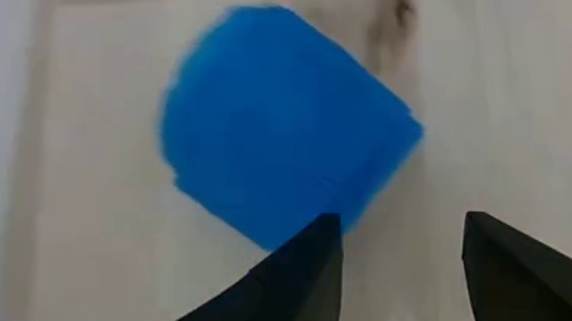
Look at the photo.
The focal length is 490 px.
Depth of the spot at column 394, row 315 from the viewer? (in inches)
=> 6.1 in
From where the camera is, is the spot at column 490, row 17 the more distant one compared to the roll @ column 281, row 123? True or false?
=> true
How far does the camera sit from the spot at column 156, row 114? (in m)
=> 0.179 m
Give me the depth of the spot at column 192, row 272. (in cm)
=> 16.9 cm
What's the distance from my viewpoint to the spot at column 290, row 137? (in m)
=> 0.131 m
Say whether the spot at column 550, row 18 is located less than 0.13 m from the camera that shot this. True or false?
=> false
